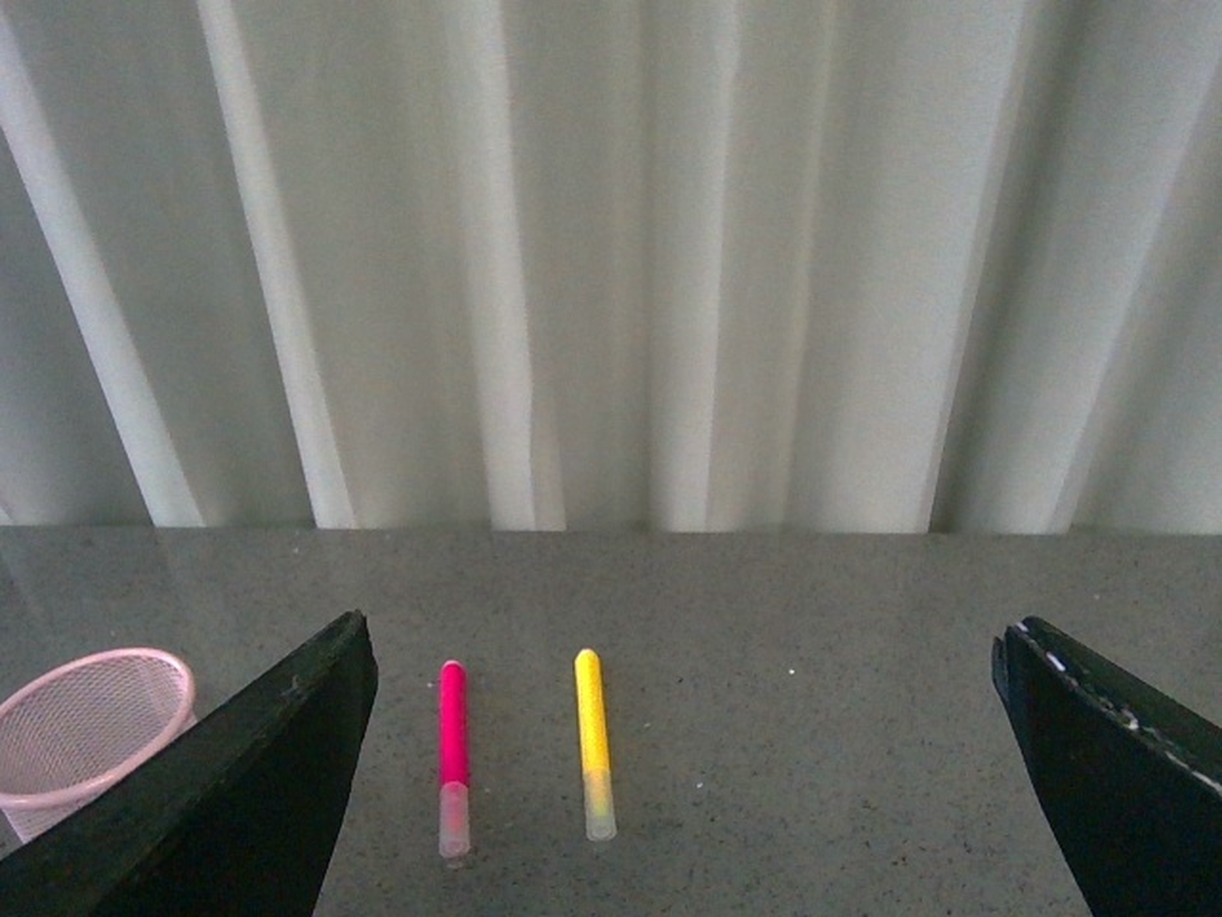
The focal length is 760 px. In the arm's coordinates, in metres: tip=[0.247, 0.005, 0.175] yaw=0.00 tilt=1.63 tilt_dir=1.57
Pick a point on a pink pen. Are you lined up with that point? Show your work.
Pink pen: pixel (455, 768)
Spot straight below the gripper: below the image
Gap right in the image: about -0.105 m
Gap up in the image: about 0.223 m
Image right, in the arm's axes = (cos(yaw), sin(yaw)) = (cos(0.00), sin(0.00)) = (1.000, 0.000)
Image up, in the arm's axes = (-sin(yaw), cos(yaw)) = (0.000, 1.000)
Move = gap right * image right + gap up * image up = -0.105 * (1.000, 0.000) + 0.223 * (0.000, 1.000) = (-0.105, 0.223) m
New position = tip + move = (0.247, 0.005) + (-0.105, 0.223) = (0.142, 0.228) m
Length of the move = sqrt((-0.105)^2 + 0.223^2) = 0.246 m
Lined up (within 0.02 m)? 0.246 >= 0.02, so no
